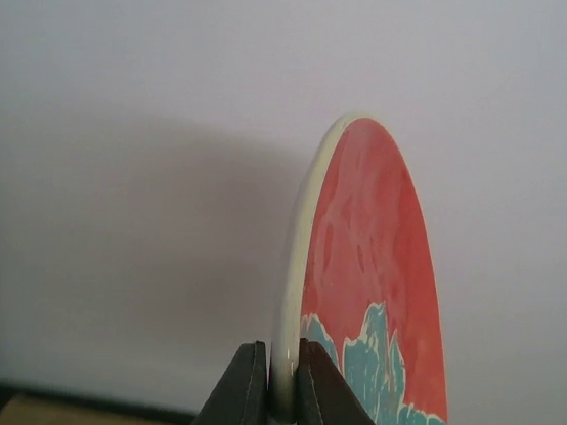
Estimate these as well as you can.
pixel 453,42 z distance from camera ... 13.4 inches.
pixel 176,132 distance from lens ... 14.6 inches.
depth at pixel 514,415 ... 22.7 inches.
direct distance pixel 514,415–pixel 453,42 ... 21.0 inches.
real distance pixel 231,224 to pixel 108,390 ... 12.7 inches.
